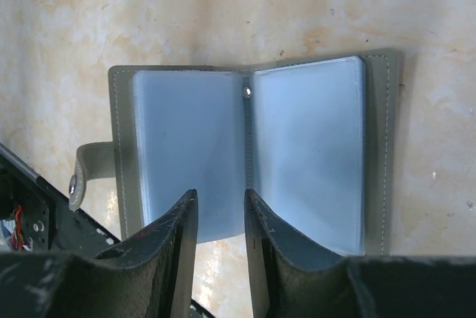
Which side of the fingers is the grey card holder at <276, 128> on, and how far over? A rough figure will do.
Right 1 inch.
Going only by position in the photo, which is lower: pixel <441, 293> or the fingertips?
Pixel <441, 293> is lower in the photo.
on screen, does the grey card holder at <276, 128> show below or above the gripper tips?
In the camera image, the grey card holder at <276, 128> is above the gripper tips.
